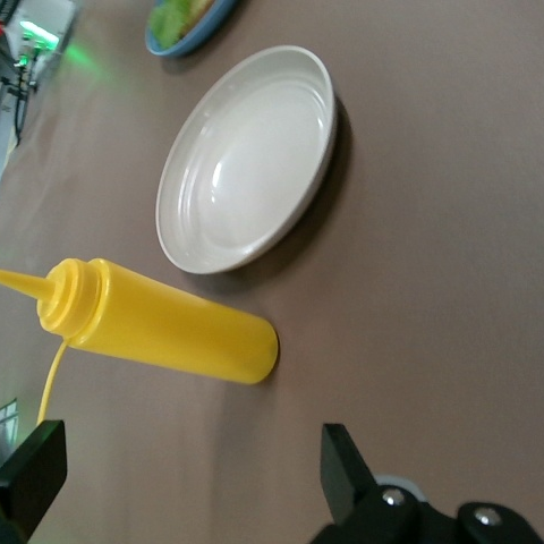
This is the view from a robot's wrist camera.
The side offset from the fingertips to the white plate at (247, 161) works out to 0.031 meters right.
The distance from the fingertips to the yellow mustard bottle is 0.075 meters.
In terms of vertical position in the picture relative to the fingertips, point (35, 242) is further up.
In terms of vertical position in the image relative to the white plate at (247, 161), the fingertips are further down.
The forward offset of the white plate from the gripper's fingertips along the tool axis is 0.228 meters.
